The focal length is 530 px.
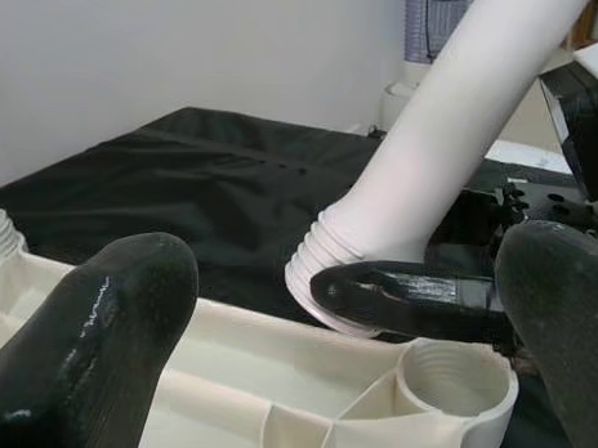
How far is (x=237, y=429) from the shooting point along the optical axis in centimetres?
25.9

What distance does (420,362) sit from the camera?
0.859 ft

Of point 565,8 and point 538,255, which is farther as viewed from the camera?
point 565,8

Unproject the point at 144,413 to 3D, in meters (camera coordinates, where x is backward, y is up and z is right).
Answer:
(-0.085, -0.030, -0.025)

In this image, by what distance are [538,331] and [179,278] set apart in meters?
0.063

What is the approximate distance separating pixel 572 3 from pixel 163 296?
0.224 m

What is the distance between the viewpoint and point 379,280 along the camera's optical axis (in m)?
0.202

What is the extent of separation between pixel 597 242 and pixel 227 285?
1.096 ft

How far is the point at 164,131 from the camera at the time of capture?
2.401 feet

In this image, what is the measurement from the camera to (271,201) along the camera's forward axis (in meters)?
0.521

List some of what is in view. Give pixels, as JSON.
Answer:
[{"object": "open socket", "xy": [455, 379]}]

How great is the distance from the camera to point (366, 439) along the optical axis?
0.238 meters

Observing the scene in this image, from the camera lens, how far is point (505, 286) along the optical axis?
4.02 inches

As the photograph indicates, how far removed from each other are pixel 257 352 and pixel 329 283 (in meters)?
0.104

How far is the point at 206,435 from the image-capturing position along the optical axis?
0.851 ft

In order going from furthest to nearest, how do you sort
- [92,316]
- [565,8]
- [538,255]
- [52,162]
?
[52,162], [565,8], [538,255], [92,316]

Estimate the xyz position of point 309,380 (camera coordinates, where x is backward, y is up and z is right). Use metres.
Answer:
(-0.273, -0.080, 0.005)

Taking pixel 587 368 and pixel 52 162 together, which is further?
pixel 52 162
